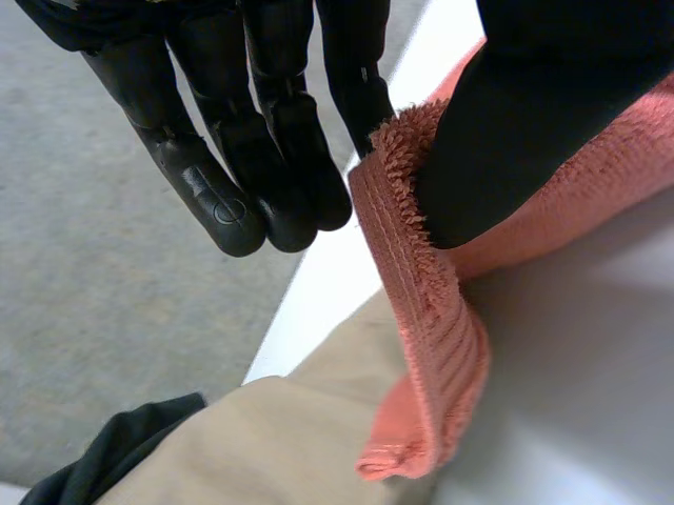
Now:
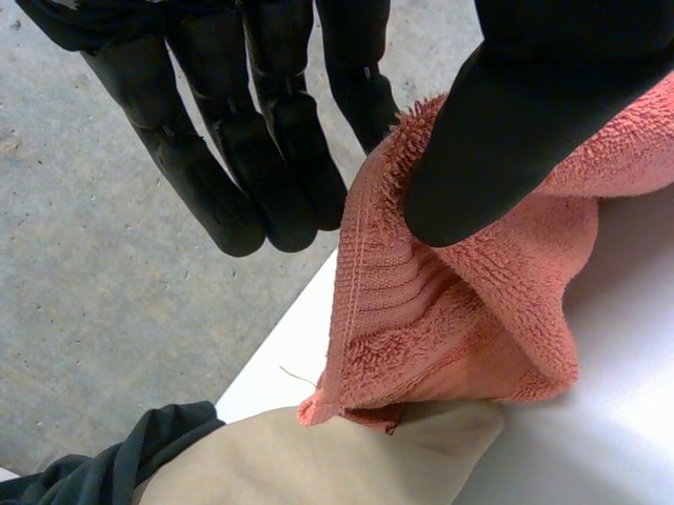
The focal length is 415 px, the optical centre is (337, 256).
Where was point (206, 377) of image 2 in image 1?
[222, 368]
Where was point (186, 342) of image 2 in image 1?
[193, 338]
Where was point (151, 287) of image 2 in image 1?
[143, 291]
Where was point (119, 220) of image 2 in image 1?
[93, 229]
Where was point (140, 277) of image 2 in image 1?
[130, 282]
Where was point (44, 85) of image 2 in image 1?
out of view
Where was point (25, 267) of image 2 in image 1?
[13, 297]
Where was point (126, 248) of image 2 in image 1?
[108, 257]
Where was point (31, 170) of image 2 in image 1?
out of view
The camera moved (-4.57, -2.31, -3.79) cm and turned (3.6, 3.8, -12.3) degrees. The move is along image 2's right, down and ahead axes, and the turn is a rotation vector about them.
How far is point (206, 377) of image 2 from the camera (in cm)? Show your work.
In image 1: (222, 368)
Lens distortion: small
Corrected for the turn = (222, 368) rotated by (-3.6, -3.8, 12.3) degrees = (164, 368)
Disparity in x = 164 - 206 = -42 px
Pixels from centre = 164 - 337 = -173 px
Depth = (focal length · move right - pixels from centre · move ahead) / disparity = (415 · (-4.57) - (-173) · (-3.79)) / (-42) = (-1896.55 - 655.67) / (-42) = -2552.22 / (-42) = 60.8 cm
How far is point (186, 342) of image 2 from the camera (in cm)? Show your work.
In image 1: (193, 338)
Lens distortion: small
Corrected for the turn = (193, 338) rotated by (-3.6, -3.8, 12.3) degrees = (142, 331)
Disparity in x = 142 - 186 = -44 px
Pixels from centre = 142 - 337 = -195 px
Depth = (focal length · move right - pixels from centre · move ahead) / disparity = (415 · (-4.57) - (-195) · (-3.79)) / (-44) = (-1896.55 - 739.05) / (-44) = -2635.6 / (-44) = 59.9 cm
